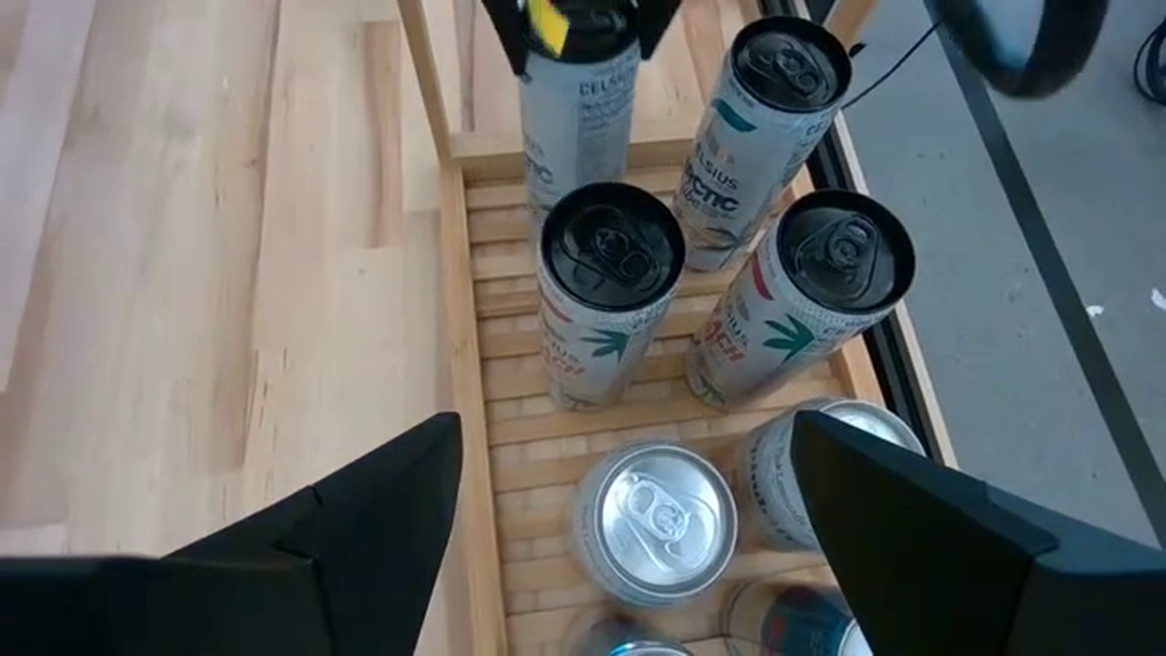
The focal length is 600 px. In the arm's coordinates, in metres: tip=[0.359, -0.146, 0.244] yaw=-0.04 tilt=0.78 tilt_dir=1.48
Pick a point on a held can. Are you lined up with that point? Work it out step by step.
Held can: pixel (611, 274)
Where the gripper would land, going straight down: (584, 519)
Offset right in the image ≈ 0.006 m
Offset up in the image ≈ 0.082 m
Image right, in the arm's axes = (cos(yaw), sin(yaw)) = (cos(-0.04), sin(-0.04)) = (0.999, -0.040)
Image up, in the arm's axes = (-sin(yaw), cos(yaw)) = (0.040, 0.999)
Move = offset right × image right + offset up × image up = 0.006 × (0.999, -0.040) + 0.082 × (0.040, 0.999) = (0.009, 0.082) m
Target = tip + move = (0.359, -0.146) + (0.009, 0.082) = (0.368, -0.064) m
Length of the move = √(0.009² + 0.082²) = 0.082 m
Lined up (within 0.02 m)? 0.082 ≥ 0.02, so no
